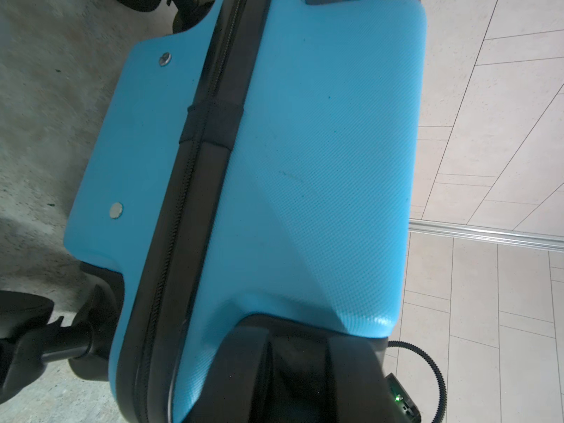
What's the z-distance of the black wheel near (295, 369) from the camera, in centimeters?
7.6
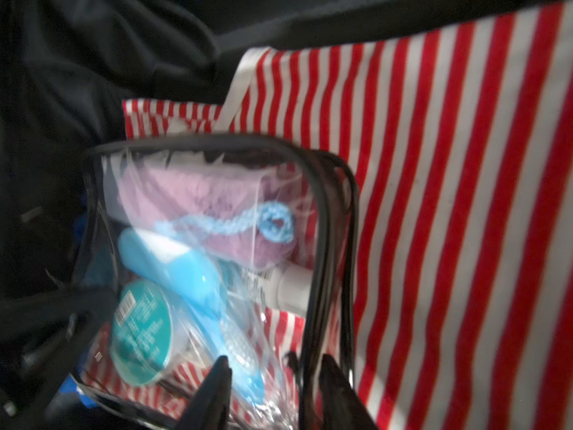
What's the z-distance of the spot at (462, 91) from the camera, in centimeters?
10.4
